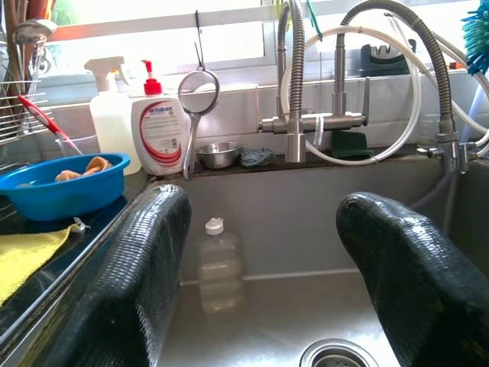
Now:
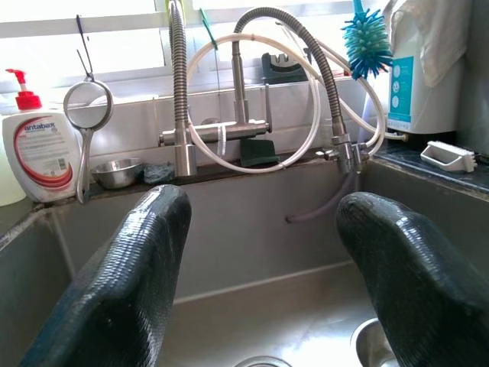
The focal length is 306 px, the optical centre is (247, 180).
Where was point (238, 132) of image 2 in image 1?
[334, 123]
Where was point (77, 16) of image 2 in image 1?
[196, 11]
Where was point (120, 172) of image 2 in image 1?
[220, 154]
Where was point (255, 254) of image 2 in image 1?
[336, 243]
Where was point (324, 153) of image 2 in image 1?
[427, 150]
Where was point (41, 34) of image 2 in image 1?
[165, 28]
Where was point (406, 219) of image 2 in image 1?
on the gripper
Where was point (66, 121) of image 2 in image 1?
[180, 105]
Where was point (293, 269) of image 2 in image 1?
hidden
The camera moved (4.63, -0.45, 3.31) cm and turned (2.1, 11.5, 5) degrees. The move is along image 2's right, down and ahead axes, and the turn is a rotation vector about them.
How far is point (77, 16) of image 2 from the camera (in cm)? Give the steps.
In image 1: (196, 11)
Lens distortion: small
Corrected for the turn = (196, 11) rotated by (-2.1, -11.5, -5) degrees = (116, 24)
Parallax in x = 116 - 77 = 39 px
Pixels from centre = 116 - 247 = -131 px
Depth = (focal length · move right - pixels from centre · move ahead) / parallax = (306 · 4.63 - (-131) · 3.31) / 39 = (1416.78 - (-433.61)) / 39 = 1850.39 / 39 = 47.4 cm
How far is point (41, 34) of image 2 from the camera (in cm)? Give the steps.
In image 1: (165, 28)
Lens distortion: small
Corrected for the turn = (165, 28) rotated by (-2.1, -11.5, -5) degrees = (83, 41)
Parallax in x = 83 - 41 = 42 px
Pixels from centre = 83 - 247 = -164 px
Depth = (focal length · move right - pixels from centre · move ahead) / parallax = (306 · 4.63 - (-164) · 3.31) / 42 = (1416.78 - (-542.84)) / 42 = 1959.62 / 42 = 46.7 cm
